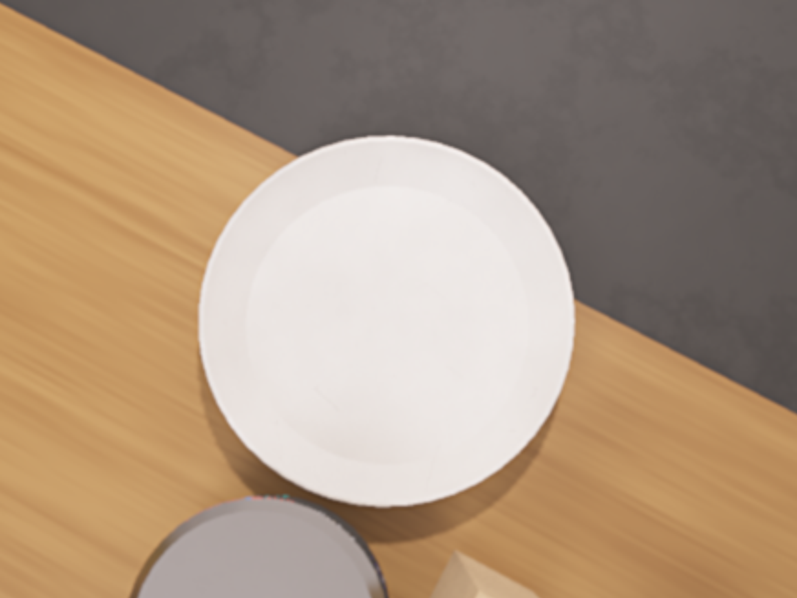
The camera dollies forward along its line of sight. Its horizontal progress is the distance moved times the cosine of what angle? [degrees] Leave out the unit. 78
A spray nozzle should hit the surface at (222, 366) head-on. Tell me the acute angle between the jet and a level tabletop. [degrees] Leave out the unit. 44
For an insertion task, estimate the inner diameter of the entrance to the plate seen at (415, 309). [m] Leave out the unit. 0.130
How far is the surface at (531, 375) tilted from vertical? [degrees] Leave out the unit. 49
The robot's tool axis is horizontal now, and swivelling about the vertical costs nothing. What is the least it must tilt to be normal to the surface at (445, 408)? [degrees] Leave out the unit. 90
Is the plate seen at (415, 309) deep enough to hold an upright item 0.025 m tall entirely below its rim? no
